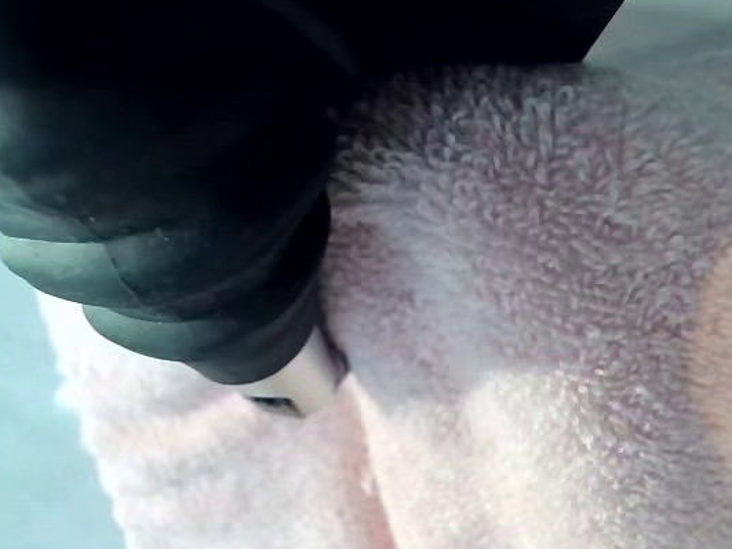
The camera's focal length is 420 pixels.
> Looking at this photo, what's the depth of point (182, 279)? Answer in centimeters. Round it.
6 centimeters
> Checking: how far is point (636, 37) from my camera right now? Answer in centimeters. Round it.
14 centimeters
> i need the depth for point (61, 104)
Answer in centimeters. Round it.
4 centimeters
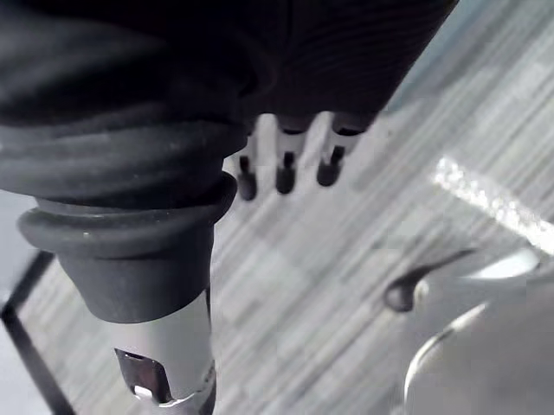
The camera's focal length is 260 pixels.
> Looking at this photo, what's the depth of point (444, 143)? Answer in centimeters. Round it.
53 centimeters
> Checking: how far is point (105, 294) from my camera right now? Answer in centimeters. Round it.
7 centimeters
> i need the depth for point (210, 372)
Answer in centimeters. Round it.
10 centimeters
